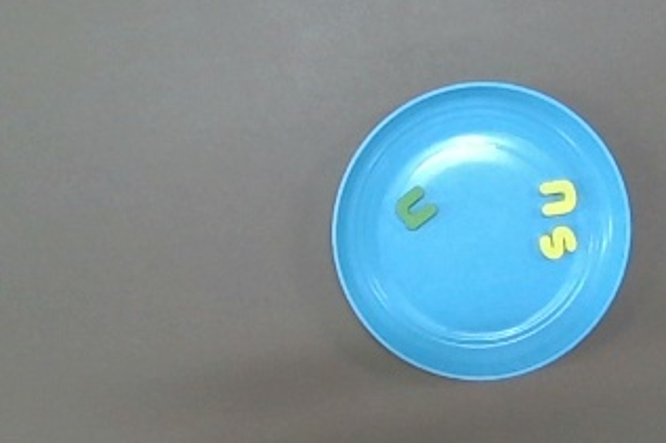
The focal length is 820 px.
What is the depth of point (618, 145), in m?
0.555
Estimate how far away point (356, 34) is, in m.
0.543
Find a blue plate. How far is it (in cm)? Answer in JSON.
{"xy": [484, 206], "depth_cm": 55.5}
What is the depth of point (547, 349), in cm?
55.1
